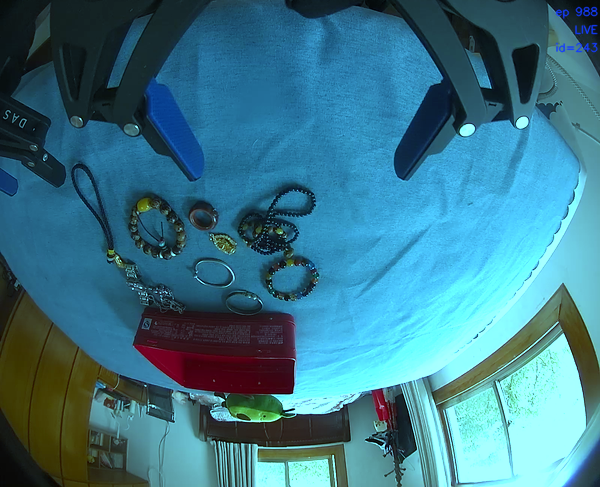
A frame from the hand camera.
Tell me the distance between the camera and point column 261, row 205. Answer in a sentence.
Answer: Measured from the camera, point column 261, row 205 is 207 millimetres away.
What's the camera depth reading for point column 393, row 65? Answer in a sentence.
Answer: Point column 393, row 65 has a depth from the camera of 130 millimetres.
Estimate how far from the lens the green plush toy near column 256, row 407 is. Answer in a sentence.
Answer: The depth of the green plush toy near column 256, row 407 is 566 millimetres.
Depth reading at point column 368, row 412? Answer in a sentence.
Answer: The z-distance from the camera to point column 368, row 412 is 2175 millimetres.
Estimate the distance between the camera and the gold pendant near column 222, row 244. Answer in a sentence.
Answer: Looking through the camera, the gold pendant near column 222, row 244 is about 229 millimetres away.
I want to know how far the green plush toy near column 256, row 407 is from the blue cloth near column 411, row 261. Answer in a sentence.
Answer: Measured in 3D, the distance from the green plush toy near column 256, row 407 to the blue cloth near column 411, row 261 is 636 millimetres.
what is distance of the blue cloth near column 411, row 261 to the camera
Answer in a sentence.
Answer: From the viewpoint of this photo, the blue cloth near column 411, row 261 is 267 millimetres away.
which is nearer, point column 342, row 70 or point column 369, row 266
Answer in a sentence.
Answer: Between point column 342, row 70 and point column 369, row 266, the one closer to the camera is point column 342, row 70.
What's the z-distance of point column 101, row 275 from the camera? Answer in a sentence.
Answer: Point column 101, row 275 has a depth from the camera of 254 millimetres.
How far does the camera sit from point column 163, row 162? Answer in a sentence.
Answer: Measured from the camera, point column 163, row 162 is 171 millimetres away.
